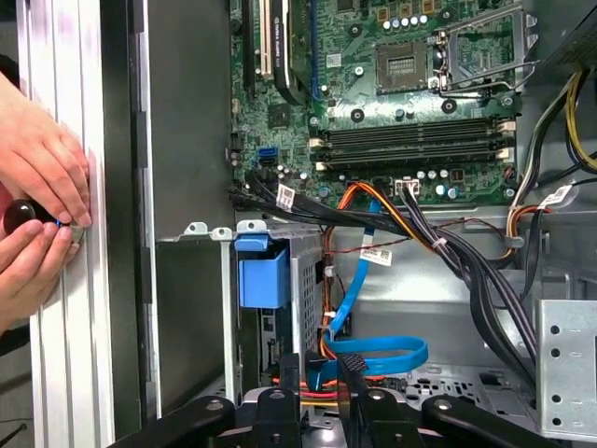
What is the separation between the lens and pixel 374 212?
0.917 ft

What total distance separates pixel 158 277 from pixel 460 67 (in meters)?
0.28

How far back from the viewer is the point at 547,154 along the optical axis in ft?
0.95

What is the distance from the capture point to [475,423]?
3.83 inches

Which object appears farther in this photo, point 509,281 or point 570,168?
point 570,168

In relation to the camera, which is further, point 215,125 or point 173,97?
point 215,125

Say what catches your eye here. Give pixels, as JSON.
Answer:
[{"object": "blue cable", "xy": [396, 362]}]

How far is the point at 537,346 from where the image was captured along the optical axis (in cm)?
16.3

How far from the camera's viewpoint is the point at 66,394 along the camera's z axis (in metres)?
0.44

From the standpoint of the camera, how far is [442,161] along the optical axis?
29.7 cm

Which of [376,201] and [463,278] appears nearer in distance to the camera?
[463,278]

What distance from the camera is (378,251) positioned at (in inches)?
11.05

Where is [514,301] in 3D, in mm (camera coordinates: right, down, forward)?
(132, 45, 222)

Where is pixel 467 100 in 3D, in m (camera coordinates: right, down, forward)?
(0.140, -0.105, 0.301)

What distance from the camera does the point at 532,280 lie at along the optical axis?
22.8 centimetres

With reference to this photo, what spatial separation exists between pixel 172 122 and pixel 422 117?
0.659ft

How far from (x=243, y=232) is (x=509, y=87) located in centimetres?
23.0

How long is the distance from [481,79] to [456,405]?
0.897 feet
